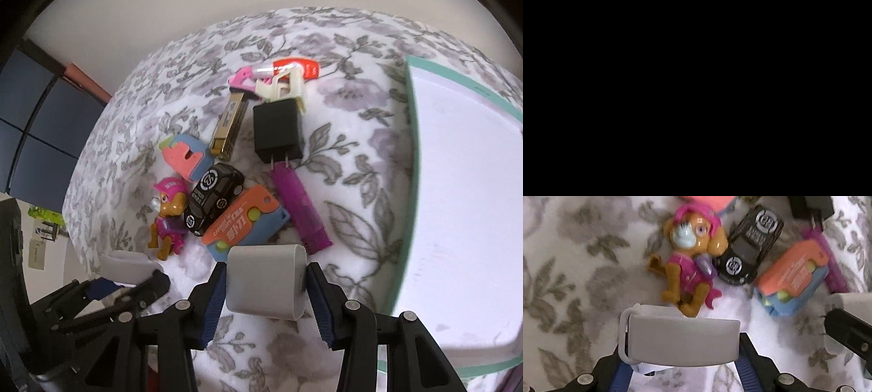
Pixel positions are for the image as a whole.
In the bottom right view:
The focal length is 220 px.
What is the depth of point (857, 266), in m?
0.181
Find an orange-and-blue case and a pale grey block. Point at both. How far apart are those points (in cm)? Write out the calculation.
Orange-and-blue case: at (792, 277), depth ≈ 15.3 cm
Pale grey block: at (681, 338), depth ≈ 7.9 cm
Gap across the image ≈ 8.7 cm
Depth gap = 15.3 − 7.9 = 7.4 cm
Straight-line distance = √(gap across the image² + depth gap²) = √(8.7² + 7.4²) = 11.4 cm
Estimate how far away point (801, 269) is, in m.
0.154
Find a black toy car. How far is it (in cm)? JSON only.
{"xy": [749, 245], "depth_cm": 15.3}
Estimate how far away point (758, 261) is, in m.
0.158
